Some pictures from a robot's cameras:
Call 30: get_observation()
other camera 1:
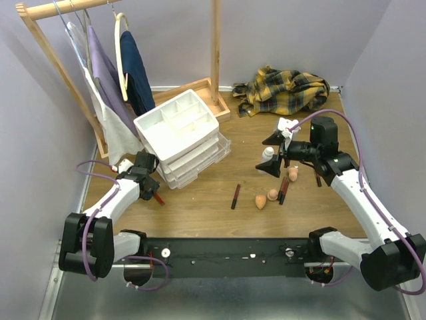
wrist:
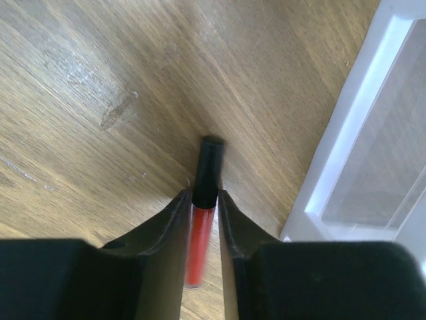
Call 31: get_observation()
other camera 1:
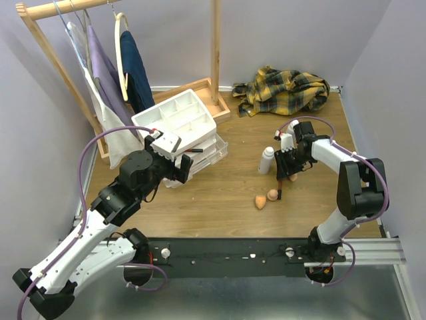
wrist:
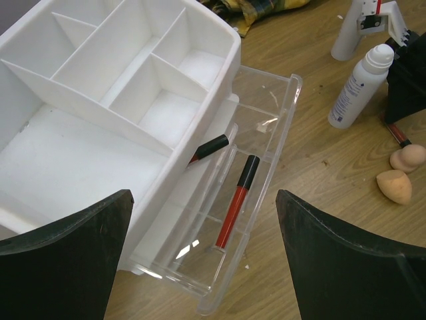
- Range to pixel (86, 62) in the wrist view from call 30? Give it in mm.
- Roughly 112 millimetres
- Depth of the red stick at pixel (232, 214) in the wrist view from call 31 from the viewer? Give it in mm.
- Roughly 254 millimetres
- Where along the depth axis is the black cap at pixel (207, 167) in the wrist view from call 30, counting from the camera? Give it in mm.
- Roughly 137 millimetres
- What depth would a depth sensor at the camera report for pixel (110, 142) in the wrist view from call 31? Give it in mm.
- Roughly 235 millimetres
